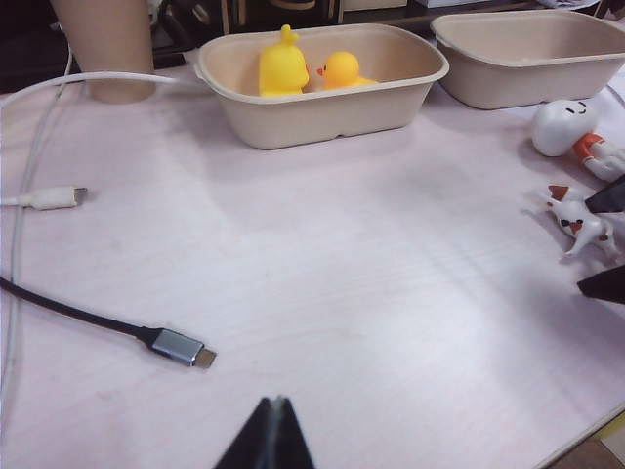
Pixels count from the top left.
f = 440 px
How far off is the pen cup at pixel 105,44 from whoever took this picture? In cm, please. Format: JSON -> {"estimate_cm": 32.6}
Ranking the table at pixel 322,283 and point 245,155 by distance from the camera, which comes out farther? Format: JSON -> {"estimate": "point 245,155"}
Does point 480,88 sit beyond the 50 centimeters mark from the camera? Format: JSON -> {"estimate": false}
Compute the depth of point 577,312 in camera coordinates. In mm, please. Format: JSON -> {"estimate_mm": 236}
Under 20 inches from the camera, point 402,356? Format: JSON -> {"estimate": true}
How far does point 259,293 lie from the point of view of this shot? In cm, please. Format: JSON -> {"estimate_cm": 23.3}
